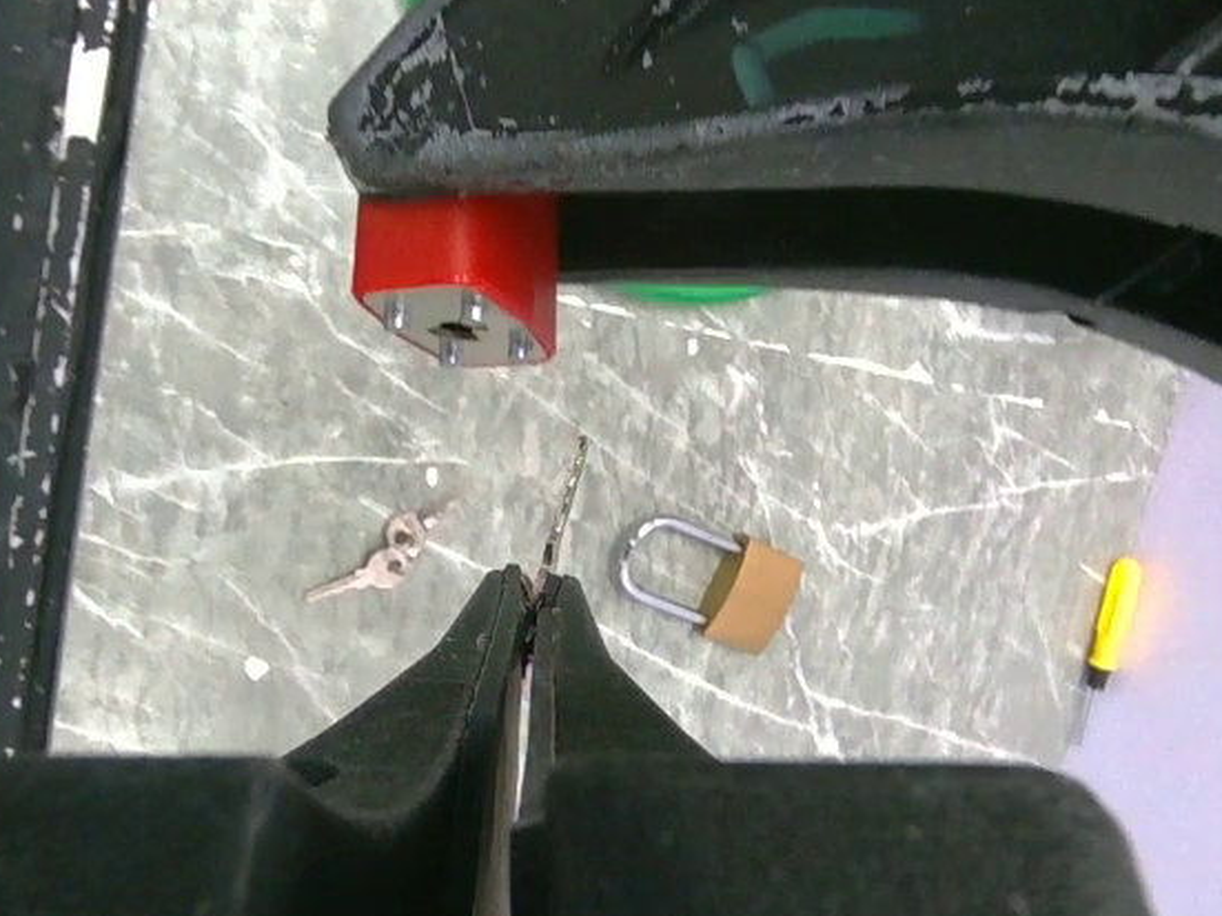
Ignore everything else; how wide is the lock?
~4.9 cm.

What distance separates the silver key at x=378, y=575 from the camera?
~41.0 cm.

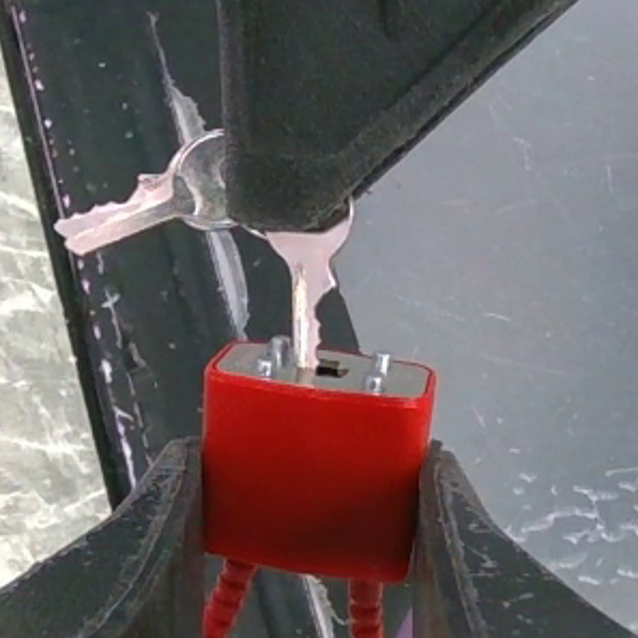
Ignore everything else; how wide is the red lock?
~3.1 cm.

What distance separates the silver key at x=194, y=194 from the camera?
~14.7 cm.

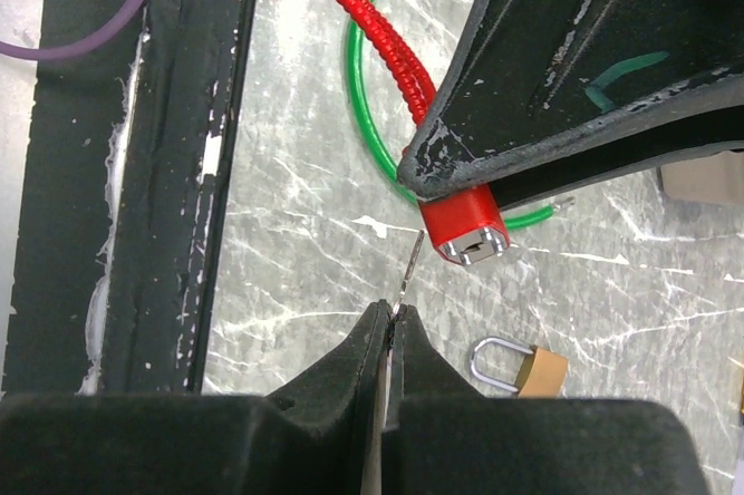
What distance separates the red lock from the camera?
~12.4 cm.

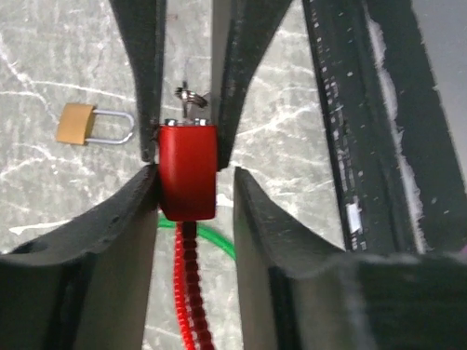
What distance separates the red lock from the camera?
~12.7 cm.

